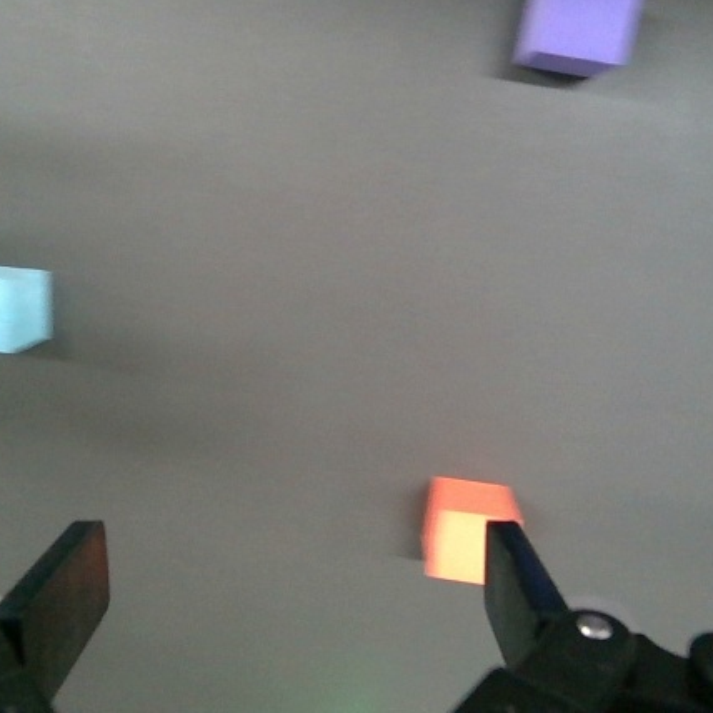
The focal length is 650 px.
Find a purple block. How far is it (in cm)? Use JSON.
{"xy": [582, 9], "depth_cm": 44.7}
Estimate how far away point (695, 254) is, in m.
0.524
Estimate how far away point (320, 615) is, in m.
0.620
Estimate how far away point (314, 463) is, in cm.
58.9
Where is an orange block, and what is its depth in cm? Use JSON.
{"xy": [463, 505], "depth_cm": 53.6}
